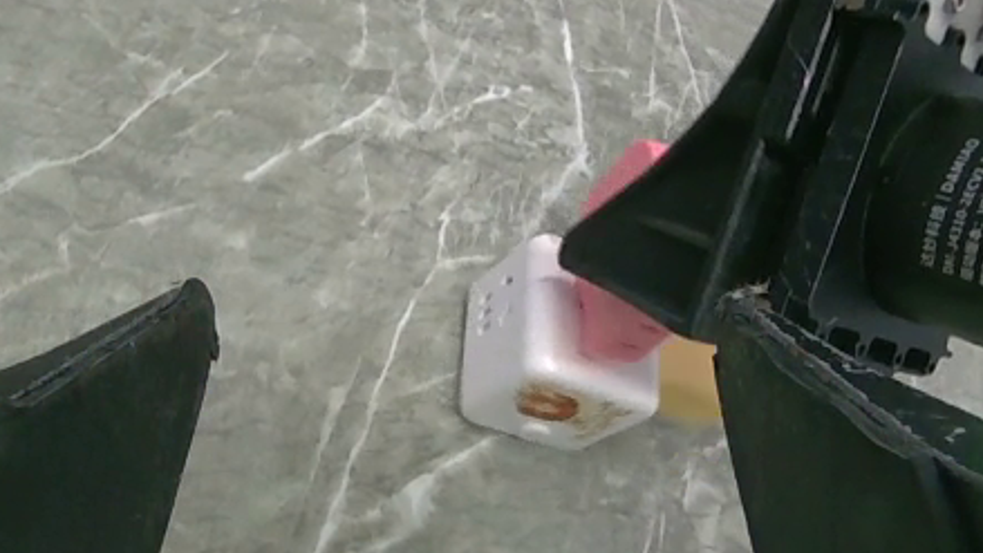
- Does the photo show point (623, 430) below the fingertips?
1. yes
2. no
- 1.
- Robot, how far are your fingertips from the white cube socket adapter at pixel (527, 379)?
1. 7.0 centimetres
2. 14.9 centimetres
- 2.
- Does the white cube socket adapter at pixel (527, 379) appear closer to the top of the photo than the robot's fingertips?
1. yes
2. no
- 2.
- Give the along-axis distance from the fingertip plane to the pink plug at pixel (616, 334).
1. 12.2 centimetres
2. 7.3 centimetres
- 2.
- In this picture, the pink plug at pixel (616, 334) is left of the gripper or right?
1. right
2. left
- 1.
